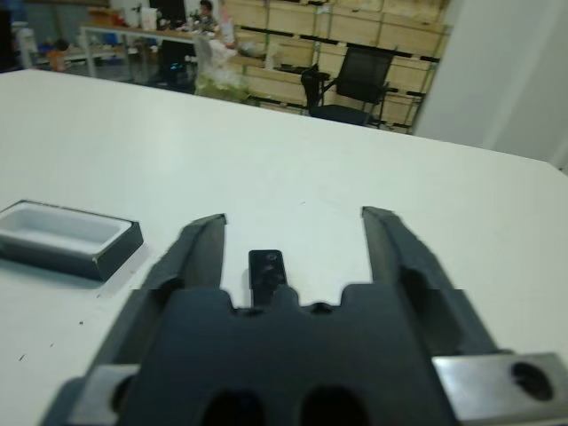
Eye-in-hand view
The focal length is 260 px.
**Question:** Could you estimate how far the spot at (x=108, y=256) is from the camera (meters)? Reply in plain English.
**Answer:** The spot at (x=108, y=256) appears at a camera distance of 0.19 m.

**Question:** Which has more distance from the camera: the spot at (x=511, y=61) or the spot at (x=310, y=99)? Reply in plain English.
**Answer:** Of the spot at (x=310, y=99) and the spot at (x=511, y=61), the one farther from the camera is the spot at (x=310, y=99).

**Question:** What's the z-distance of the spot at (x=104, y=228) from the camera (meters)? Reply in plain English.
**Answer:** The z-distance from the camera to the spot at (x=104, y=228) is 0.20 m.

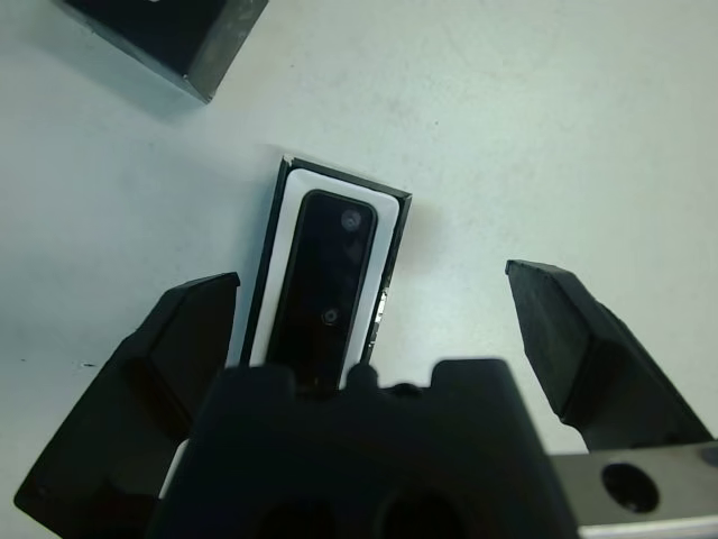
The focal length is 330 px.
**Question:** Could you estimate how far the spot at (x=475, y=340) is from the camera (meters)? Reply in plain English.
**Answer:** The spot at (x=475, y=340) appears at a camera distance of 0.17 m.

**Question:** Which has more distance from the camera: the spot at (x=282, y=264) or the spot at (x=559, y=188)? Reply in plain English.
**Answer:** Of the spot at (x=559, y=188) and the spot at (x=282, y=264), the one farther from the camera is the spot at (x=559, y=188).

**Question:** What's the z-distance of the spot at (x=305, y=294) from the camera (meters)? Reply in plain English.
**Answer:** The z-distance from the camera to the spot at (x=305, y=294) is 0.13 m.

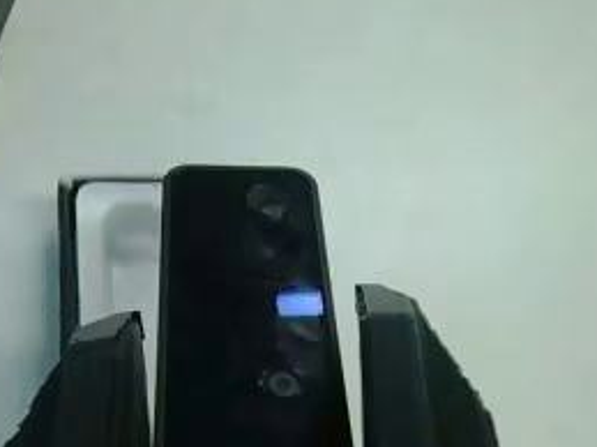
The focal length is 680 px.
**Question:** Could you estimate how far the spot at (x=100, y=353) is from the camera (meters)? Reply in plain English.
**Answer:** The spot at (x=100, y=353) appears at a camera distance of 0.09 m.

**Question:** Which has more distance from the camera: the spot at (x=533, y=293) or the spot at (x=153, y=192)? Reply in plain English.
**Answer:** Of the spot at (x=153, y=192) and the spot at (x=533, y=293), the one farther from the camera is the spot at (x=533, y=293).

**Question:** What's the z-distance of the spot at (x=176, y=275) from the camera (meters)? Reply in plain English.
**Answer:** The z-distance from the camera to the spot at (x=176, y=275) is 0.11 m.

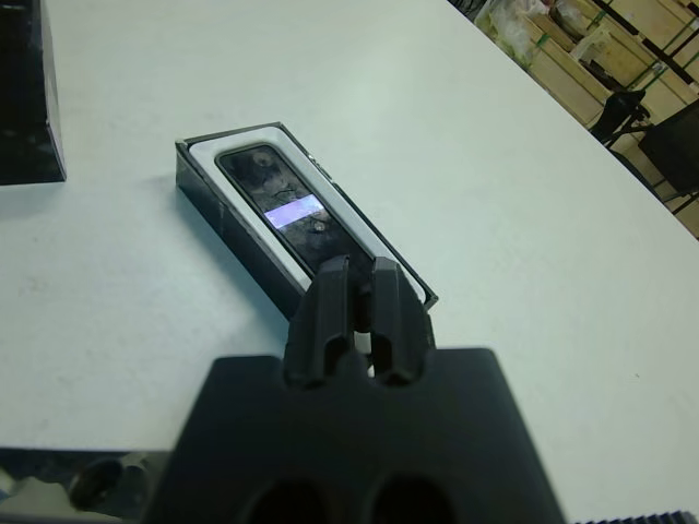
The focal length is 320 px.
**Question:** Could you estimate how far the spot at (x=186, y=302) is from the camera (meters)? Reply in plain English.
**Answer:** The spot at (x=186, y=302) appears at a camera distance of 0.11 m.

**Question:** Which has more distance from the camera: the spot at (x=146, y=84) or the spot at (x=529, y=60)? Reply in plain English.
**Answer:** Of the spot at (x=529, y=60) and the spot at (x=146, y=84), the one farther from the camera is the spot at (x=529, y=60).

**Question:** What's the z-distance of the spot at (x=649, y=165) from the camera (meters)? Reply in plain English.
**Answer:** The z-distance from the camera to the spot at (x=649, y=165) is 1.95 m.

